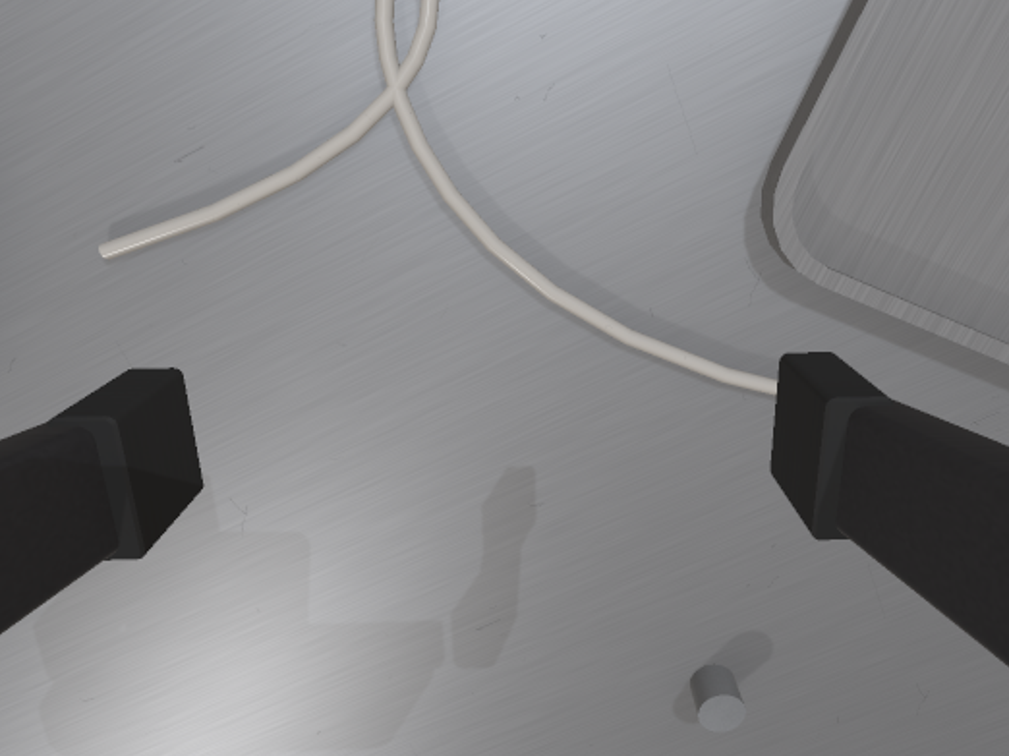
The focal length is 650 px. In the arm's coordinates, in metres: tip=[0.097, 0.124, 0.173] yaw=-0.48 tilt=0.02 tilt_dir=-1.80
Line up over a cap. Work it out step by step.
Cap: at (718, 698)
Spot straight below the gripper: (506, 268)
Gap right in the picture ≈ 0.083 m
Gap up in the picture ≈ -0.188 m
Picture right, in the arm's axes = (cos(yaw), sin(yaw)) = (cos(-0.48), sin(-0.48)) = (0.887, -0.462)
Picture up, in the arm's axes = (-sin(yaw), cos(yaw)) = (0.462, 0.887)
Move = gap right × picture right + gap up × picture up = 0.083 × (0.887, -0.462) + (-0.188) × (0.462, 0.887) = (-0.013, -0.205) m
New position = tip + move = (0.097, 0.124) + (-0.013, -0.205) = (0.084, -0.081) m
Length of the move = √((-0.013)² + (-0.205)²) = 0.205 m
Lined up before moving (within 0.02 m)? 0.205 ≥ 0.02, so no
